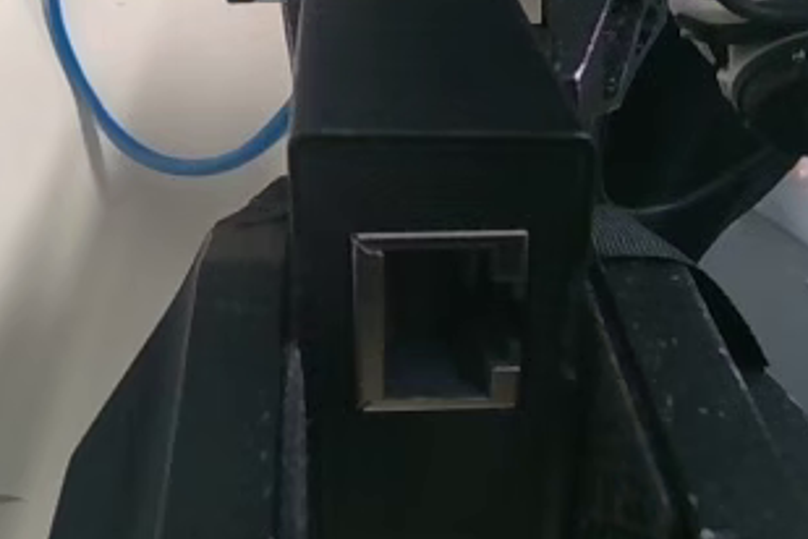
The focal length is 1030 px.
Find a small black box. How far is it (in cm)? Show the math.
Location: (432, 330)
Edges: (304, 346), (563, 346)
Size in pixels = 563 - 304 = 259 px
Real size: about 1.8 cm
Distance = focal length * real size / size in pixels = 1030 * 1.8 / 259 = 7.2 cm
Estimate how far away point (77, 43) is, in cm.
38.3
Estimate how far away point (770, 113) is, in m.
0.336
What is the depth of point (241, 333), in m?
0.071
